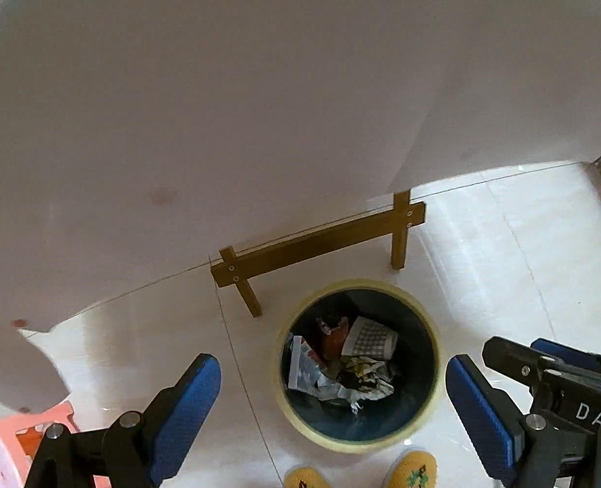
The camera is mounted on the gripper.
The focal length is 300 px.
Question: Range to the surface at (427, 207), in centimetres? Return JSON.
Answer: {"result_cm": 71.2}

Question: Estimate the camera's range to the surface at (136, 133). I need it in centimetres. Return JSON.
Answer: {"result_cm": 7.3}

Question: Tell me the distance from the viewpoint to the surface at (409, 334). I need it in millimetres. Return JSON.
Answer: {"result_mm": 433}

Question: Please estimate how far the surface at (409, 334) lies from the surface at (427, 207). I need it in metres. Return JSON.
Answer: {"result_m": 0.394}

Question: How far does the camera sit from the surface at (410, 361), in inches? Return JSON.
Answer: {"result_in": 17.6}

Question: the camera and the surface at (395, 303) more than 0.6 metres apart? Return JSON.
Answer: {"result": false}

